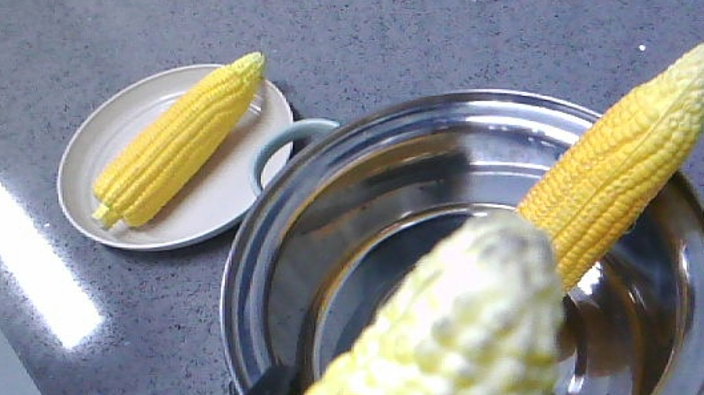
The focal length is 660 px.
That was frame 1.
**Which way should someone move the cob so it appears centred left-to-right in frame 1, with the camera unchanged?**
right

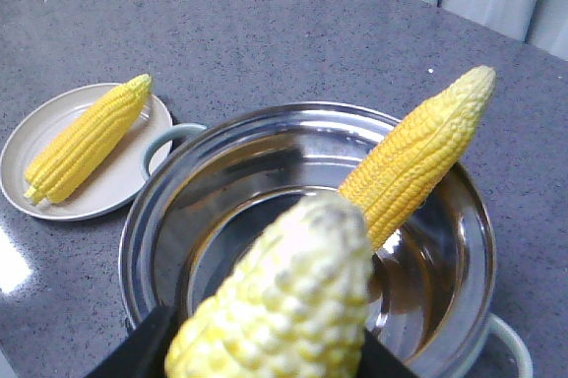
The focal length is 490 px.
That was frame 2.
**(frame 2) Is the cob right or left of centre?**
left

